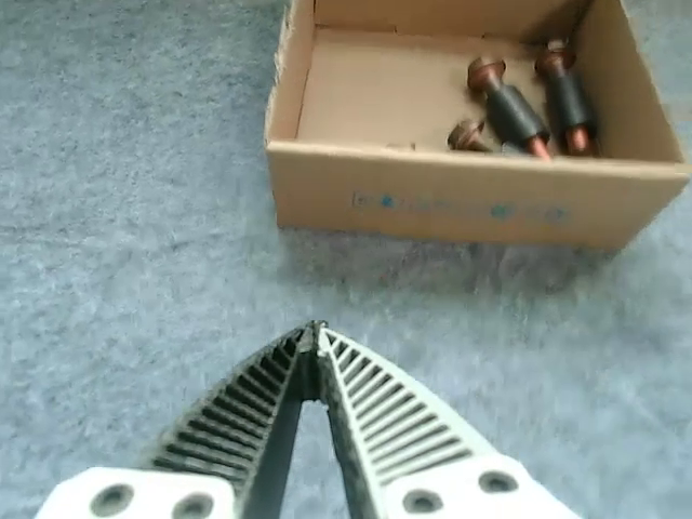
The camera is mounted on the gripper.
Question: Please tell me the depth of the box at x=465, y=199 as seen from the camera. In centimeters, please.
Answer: 18.5 cm.

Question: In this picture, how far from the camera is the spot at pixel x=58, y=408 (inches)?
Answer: Roughly 6.7 in from the viewpoint.

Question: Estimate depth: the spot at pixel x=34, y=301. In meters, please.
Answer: 0.192 m from the camera.

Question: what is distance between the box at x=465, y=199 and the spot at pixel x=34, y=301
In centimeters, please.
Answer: Somewhere around 17.3 cm.

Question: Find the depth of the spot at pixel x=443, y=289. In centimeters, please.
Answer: It's roughly 19.9 cm from the lens.

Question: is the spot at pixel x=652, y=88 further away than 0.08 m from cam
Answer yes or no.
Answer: yes

